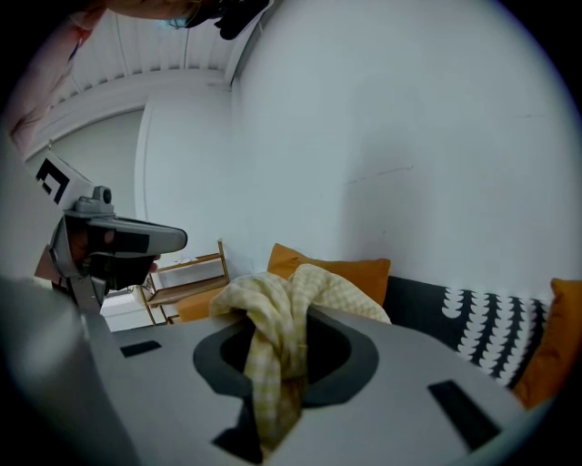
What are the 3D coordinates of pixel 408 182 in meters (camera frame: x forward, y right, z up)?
(0.258, 0.279, 0.121)

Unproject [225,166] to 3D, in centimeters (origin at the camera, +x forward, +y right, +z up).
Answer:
(115.6, -62.2, 63.6)

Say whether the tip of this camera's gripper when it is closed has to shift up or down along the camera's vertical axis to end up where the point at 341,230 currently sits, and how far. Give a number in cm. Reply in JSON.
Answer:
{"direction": "up", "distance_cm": 6.1}

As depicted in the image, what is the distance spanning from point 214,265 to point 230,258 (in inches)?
6.59

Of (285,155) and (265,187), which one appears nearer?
(285,155)

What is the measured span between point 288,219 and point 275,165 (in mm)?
314

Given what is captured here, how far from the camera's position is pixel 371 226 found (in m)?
0.361

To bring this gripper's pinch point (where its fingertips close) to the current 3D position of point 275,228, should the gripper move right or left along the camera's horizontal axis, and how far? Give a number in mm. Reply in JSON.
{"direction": "left", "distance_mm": 93}

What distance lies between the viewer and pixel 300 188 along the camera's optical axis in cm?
58.7

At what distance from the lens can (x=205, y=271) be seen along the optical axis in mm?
1030

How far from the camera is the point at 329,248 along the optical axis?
19.97 inches

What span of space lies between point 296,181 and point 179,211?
3.433 feet

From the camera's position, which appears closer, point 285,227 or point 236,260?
point 285,227

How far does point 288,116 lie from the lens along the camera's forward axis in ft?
1.820

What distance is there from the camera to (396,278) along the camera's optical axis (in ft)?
0.986

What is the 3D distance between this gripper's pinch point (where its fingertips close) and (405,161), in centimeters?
38.7

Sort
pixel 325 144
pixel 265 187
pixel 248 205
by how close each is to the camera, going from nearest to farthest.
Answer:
1. pixel 325 144
2. pixel 265 187
3. pixel 248 205

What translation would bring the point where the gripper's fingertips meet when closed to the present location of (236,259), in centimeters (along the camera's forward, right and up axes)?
(112.0, -50.6, -19.8)

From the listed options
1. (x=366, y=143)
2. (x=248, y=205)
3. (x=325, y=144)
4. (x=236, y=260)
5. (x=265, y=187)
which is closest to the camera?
(x=366, y=143)

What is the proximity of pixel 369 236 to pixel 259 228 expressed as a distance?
0.766 m

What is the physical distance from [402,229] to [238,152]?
1329mm

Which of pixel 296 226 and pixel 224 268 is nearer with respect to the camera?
pixel 296 226

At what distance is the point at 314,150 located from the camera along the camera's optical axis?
48.2cm

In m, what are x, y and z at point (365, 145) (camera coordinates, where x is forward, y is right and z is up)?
(0.324, 0.209, 0.250)

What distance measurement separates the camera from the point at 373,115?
277 mm

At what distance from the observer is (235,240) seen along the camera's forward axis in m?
1.219

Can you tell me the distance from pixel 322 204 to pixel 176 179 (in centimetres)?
125.3
